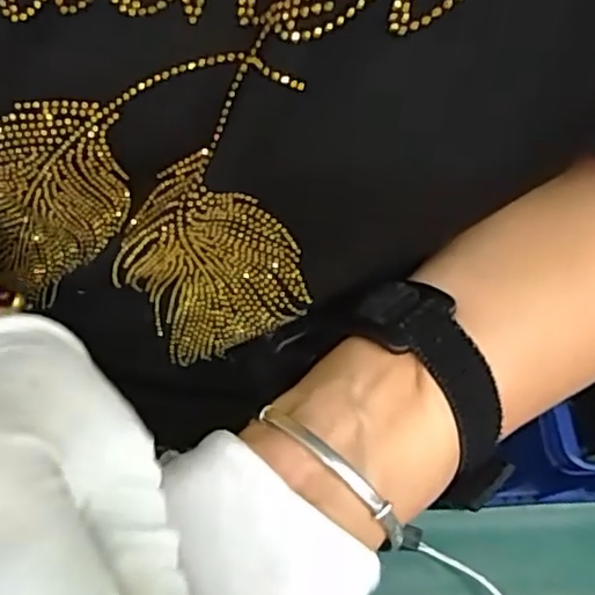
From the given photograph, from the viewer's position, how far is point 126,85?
0.176m

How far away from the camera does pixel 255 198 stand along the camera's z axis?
0.197 m

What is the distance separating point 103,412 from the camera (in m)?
0.193

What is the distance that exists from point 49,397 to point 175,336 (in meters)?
0.093

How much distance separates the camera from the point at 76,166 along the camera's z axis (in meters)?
0.199

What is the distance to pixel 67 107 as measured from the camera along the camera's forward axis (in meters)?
0.181

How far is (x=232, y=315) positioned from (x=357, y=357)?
0.048 meters

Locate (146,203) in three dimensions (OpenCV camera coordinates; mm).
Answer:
(-47, -29, 210)

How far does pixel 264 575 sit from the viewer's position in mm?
188

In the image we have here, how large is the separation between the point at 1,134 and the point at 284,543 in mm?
139

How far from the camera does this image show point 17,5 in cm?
16.0

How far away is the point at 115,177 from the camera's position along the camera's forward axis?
20.4cm

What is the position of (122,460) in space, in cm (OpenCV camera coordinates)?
(-5.0, 4.6, 18.9)

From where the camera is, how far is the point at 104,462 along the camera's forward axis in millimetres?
184

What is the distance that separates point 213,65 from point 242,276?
0.082 m

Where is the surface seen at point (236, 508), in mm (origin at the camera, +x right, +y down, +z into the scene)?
(-19, 62, 199)
